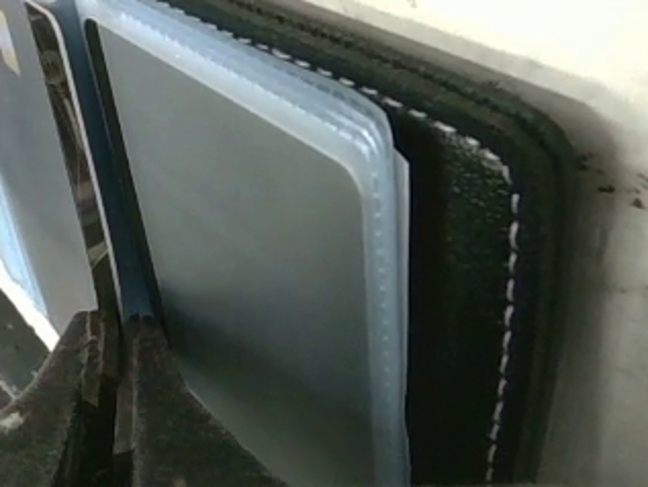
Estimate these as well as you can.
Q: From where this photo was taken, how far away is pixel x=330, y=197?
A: around 3 in
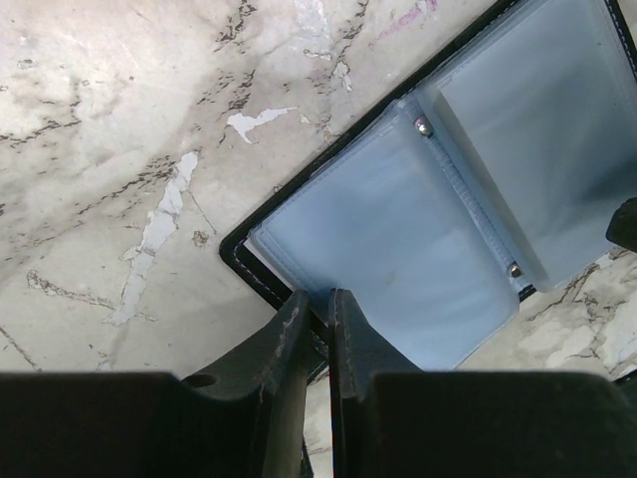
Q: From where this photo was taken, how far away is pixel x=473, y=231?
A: around 6 in
